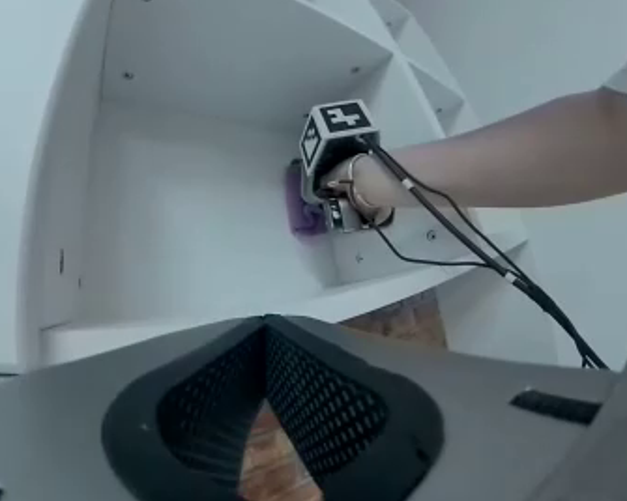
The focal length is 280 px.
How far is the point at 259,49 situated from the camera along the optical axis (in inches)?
11.72

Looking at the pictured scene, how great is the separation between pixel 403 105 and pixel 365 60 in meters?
0.091

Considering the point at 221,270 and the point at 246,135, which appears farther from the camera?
the point at 246,135

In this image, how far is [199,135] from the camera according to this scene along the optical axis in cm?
39.0

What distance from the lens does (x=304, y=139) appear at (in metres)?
0.352

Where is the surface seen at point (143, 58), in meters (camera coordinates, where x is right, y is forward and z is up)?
(-0.210, 0.255, 0.231)

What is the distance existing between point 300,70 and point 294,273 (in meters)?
0.315

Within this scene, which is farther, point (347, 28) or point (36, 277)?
point (347, 28)

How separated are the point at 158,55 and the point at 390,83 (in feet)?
1.125

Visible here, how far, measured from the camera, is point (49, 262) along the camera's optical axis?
93 millimetres

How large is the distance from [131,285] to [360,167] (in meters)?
0.300

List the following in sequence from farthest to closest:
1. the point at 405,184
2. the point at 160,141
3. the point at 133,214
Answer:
the point at 160,141 > the point at 133,214 > the point at 405,184

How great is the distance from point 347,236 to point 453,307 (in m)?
0.359

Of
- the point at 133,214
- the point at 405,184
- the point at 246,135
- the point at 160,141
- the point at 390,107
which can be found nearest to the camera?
the point at 405,184

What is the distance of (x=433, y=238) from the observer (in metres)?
0.374

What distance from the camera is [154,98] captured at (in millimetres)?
327

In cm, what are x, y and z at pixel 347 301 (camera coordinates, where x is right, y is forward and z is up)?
(2.0, 17.0, -3.0)

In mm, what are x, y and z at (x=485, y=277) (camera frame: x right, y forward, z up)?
(372, 599, -72)

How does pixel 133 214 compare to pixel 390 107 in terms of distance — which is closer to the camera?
pixel 133 214

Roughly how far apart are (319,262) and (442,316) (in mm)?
386

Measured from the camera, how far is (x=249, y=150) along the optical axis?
447 millimetres

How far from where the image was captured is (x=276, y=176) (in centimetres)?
47.1

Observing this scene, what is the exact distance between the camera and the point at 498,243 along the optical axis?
1.274 ft
